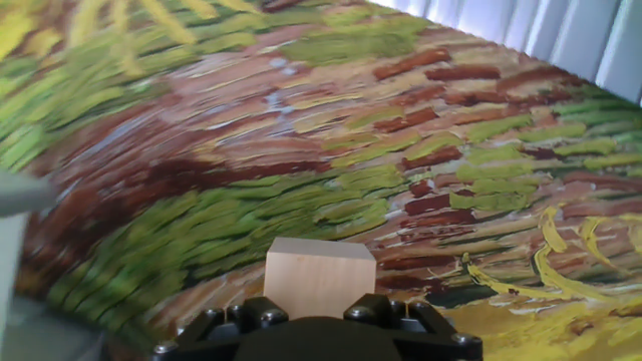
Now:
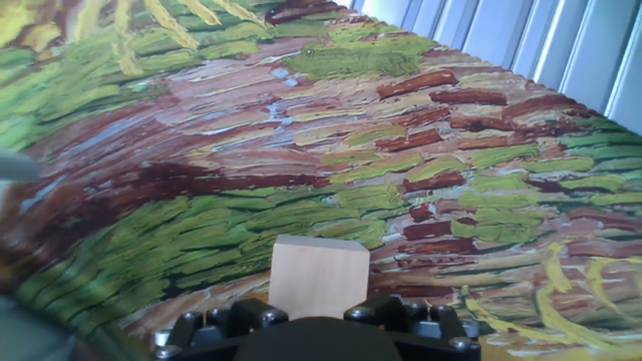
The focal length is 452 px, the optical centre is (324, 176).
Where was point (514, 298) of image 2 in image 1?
[513, 261]
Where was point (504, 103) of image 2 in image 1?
[497, 77]
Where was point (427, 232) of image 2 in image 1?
[427, 206]
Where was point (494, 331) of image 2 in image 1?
[495, 293]
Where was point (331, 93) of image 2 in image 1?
[328, 79]
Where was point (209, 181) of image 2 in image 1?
[215, 174]
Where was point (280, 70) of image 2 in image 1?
[277, 60]
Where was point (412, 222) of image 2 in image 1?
[413, 198]
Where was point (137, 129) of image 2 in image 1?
[143, 129]
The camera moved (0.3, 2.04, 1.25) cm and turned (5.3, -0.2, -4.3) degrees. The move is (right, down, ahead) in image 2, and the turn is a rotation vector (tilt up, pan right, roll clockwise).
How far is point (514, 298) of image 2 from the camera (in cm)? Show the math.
Same point in image 1: (513, 261)
Lens distortion: small
Without the rotation = (513, 261) rotated by (-5.3, 0.2, 4.3) degrees = (511, 320)
Parallax in y = 320 − 298 = 22 px
Pixels from centre = 320 − 176 = 144 px
Depth = (focal length × move down − pixels from centre × move ahead) / parallax = (452 × 2.04 − 144 × 1.25) / 22 = (922.08 − 180) / 22 = 742.08 / 22 = 33.7 cm
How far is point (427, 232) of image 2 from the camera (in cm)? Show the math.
Same point in image 1: (427, 206)
Lens distortion: small
Without the rotation = (427, 206) rotated by (-5.3, 0.2, 4.3) degrees = (426, 256)
Parallax in y = 256 − 232 = 24 px
Pixels from centre = 256 − 176 = 80 px
Depth = (focal length × move down − pixels from centre × move ahead) / parallax = (452 × 2.04 − 80 × 1.25) / 24 = (922.08 − 100) / 24 = 822.08 / 24 = 34.3 cm
